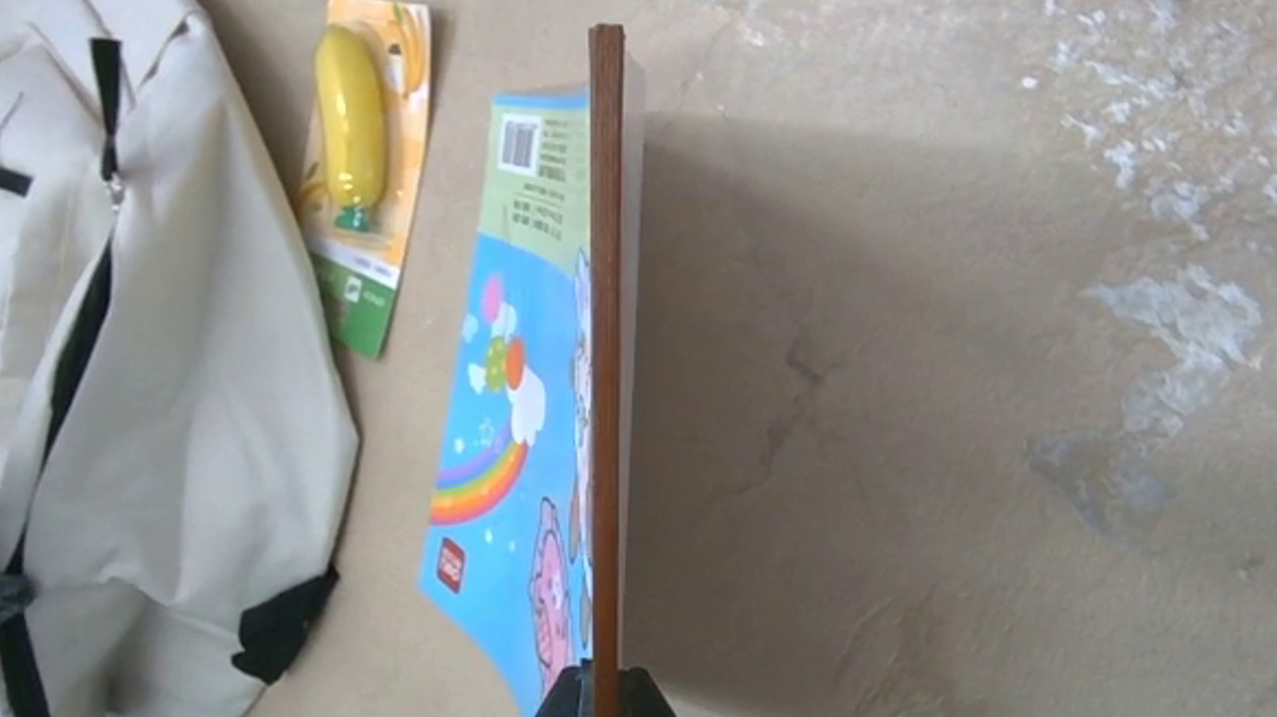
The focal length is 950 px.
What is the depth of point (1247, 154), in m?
0.186
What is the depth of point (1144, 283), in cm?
19.9
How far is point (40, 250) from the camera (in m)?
0.425
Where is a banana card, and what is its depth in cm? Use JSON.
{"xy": [359, 143], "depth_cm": 34.7}
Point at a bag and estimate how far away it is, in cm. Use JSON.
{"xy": [182, 383], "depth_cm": 35.0}
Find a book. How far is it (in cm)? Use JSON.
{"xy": [521, 449], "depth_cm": 30.4}
